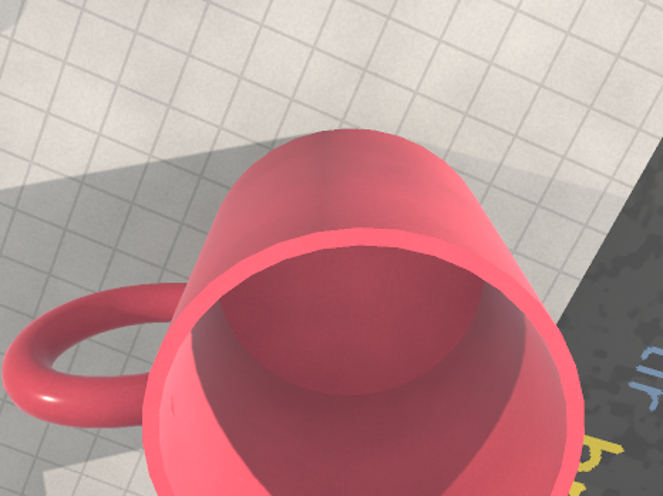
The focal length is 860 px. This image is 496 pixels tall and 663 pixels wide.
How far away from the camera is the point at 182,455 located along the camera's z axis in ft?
0.54

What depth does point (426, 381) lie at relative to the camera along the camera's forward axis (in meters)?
0.23

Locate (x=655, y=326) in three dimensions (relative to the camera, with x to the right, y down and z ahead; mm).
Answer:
(89, 22, 240)

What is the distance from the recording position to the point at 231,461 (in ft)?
0.61

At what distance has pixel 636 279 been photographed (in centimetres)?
23.5

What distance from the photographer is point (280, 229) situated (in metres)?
0.15

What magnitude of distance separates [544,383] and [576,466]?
0.060 feet

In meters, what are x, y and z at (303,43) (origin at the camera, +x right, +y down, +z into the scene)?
(-0.007, -0.051, 0.212)

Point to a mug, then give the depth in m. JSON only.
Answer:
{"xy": [336, 374], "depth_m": 0.237}

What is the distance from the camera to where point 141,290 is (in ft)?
0.68

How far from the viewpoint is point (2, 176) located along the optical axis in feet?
0.73

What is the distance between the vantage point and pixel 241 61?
21.3cm
